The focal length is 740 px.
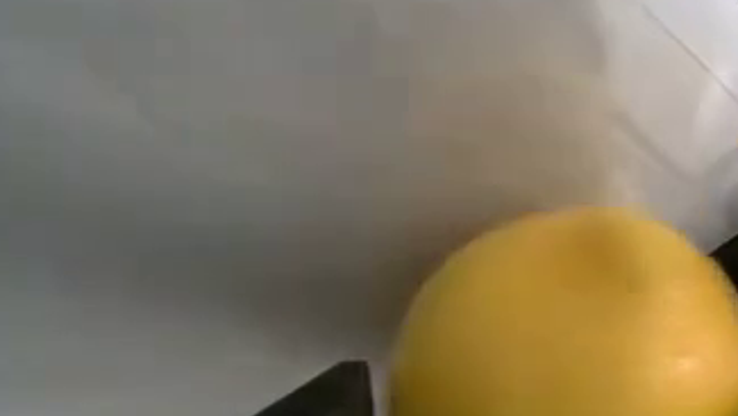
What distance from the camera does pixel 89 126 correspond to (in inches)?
4.13

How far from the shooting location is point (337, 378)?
99mm

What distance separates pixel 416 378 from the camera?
10.2cm

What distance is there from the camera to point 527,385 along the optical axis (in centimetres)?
9.3

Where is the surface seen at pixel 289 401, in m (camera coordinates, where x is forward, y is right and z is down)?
(0.092, -0.009, 0.024)

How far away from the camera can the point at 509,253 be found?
10.1 cm

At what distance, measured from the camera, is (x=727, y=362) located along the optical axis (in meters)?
0.091

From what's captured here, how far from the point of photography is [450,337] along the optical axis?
9.9 centimetres

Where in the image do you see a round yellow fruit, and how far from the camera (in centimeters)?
(575,392), 9.0 centimeters

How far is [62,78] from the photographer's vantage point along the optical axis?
0.325ft
